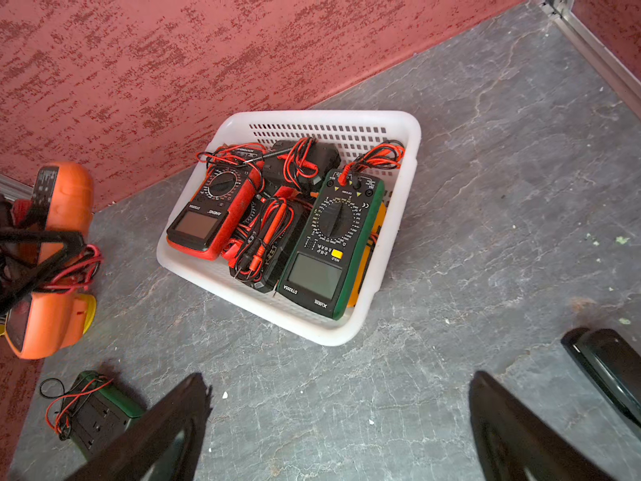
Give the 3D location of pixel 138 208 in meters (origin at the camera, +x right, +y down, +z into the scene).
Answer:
(-0.457, -0.076, 0.700)

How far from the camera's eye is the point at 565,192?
0.999 ft

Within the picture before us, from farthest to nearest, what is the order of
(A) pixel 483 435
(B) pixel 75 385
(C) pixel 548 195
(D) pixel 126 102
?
(D) pixel 126 102 > (B) pixel 75 385 > (C) pixel 548 195 > (A) pixel 483 435

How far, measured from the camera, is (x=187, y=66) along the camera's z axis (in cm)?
49.7

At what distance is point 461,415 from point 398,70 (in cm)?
51.1

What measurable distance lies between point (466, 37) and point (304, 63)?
0.290 metres

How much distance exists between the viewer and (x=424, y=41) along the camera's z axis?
0.493 metres

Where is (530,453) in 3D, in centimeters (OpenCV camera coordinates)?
(4.9, 4.6, 6.1)

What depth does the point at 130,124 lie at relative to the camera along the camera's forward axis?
59.0 centimetres

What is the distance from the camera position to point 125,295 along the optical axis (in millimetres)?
590

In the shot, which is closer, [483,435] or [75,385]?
[483,435]

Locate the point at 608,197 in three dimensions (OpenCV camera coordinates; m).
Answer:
(0.323, -0.045, 0.285)

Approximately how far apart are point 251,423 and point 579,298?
0.415 meters

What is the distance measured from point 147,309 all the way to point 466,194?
1.953 feet

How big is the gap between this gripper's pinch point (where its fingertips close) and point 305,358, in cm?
29.5

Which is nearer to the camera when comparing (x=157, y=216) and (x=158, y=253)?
(x=158, y=253)

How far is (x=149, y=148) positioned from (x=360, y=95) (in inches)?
19.73

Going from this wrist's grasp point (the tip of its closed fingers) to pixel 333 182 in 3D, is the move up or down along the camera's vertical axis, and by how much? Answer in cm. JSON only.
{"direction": "up", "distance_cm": 12.0}

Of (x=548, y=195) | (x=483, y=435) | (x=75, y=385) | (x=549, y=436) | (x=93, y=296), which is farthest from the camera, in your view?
(x=93, y=296)

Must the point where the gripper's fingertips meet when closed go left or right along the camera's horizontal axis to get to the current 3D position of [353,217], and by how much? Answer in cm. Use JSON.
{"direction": "right", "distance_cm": 3.5}

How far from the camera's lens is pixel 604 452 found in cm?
22.5

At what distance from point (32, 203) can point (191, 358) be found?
292 millimetres

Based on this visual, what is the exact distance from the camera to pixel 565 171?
12.28 inches

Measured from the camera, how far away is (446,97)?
423mm

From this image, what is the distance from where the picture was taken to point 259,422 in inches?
14.51

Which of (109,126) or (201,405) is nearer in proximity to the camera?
(201,405)

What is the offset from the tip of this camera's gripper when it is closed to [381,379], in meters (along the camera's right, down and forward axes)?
(0.068, 0.106, 0.227)
